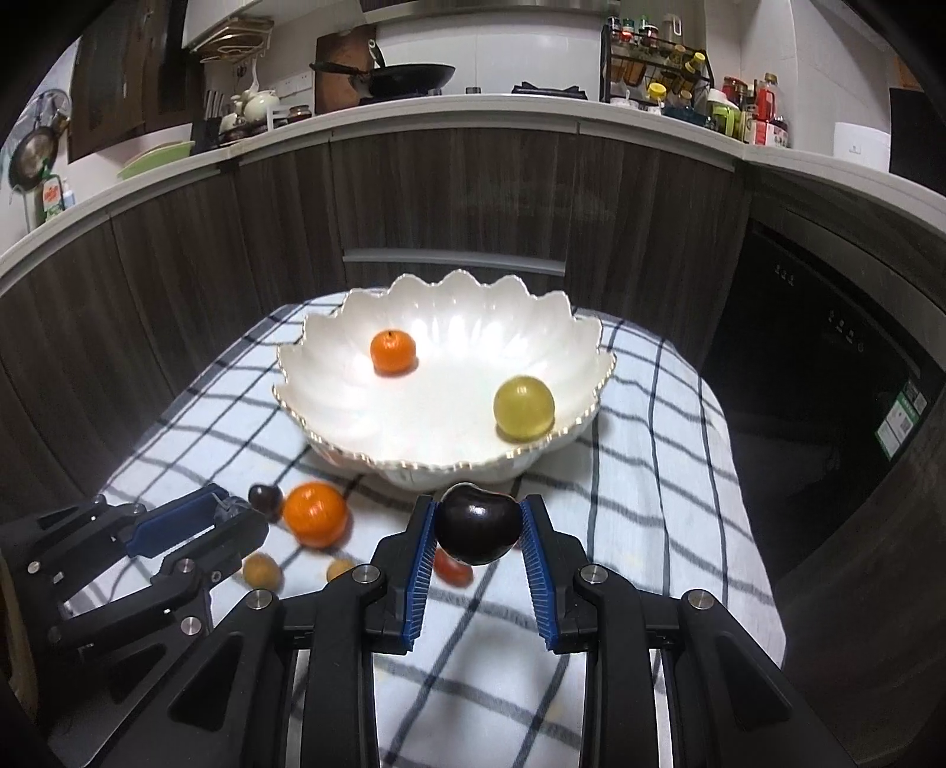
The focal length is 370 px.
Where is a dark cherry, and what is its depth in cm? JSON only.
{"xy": [478, 523], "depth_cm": 10.8}
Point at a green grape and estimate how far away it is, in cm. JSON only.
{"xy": [524, 406], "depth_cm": 26.4}
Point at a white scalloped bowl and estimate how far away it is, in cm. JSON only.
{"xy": [421, 428], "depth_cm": 30.0}
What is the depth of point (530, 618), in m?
0.185
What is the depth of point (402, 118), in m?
0.614
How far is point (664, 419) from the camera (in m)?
0.309
